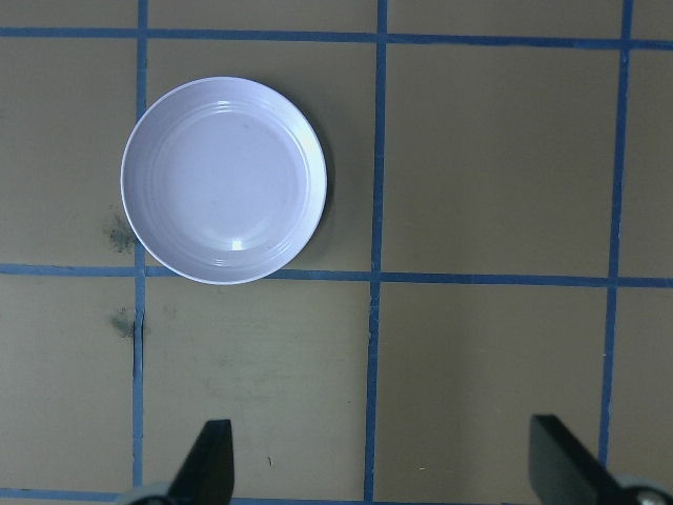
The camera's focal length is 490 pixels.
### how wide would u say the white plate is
19.7 cm

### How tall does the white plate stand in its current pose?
2.3 cm

